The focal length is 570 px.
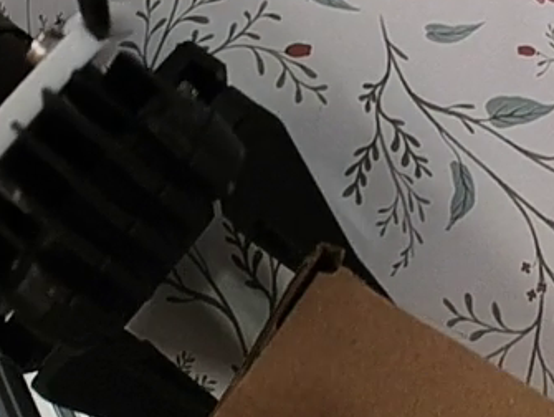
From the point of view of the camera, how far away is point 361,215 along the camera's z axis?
21.4cm

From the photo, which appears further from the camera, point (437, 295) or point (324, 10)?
point (324, 10)

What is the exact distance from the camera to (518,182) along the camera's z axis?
0.680 feet

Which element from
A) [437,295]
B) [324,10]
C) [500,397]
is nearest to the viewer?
[500,397]

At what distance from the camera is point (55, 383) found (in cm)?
12.7

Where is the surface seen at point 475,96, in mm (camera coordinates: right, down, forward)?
(82, -45, 220)

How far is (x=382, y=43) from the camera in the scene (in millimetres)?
233

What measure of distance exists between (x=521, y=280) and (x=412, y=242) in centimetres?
4.4

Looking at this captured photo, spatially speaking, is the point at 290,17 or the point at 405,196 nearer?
the point at 405,196

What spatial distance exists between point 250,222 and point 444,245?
93 mm

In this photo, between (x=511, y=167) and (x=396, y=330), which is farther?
(x=511, y=167)

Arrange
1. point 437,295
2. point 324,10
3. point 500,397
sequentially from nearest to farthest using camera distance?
1. point 500,397
2. point 437,295
3. point 324,10

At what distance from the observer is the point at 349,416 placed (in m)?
0.11

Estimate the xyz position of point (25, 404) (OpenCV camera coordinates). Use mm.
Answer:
(-106, 85, 215)

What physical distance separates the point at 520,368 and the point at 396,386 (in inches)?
4.17

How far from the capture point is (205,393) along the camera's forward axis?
14.3cm

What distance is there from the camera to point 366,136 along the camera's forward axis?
0.22 m

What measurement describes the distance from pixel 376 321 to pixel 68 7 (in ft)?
0.79

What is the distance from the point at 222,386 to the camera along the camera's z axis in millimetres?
203

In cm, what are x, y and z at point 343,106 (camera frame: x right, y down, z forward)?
(2.7, -4.1, 22.8)

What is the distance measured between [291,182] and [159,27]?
5.82 inches

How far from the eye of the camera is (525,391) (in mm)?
104

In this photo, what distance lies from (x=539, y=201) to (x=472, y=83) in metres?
0.06
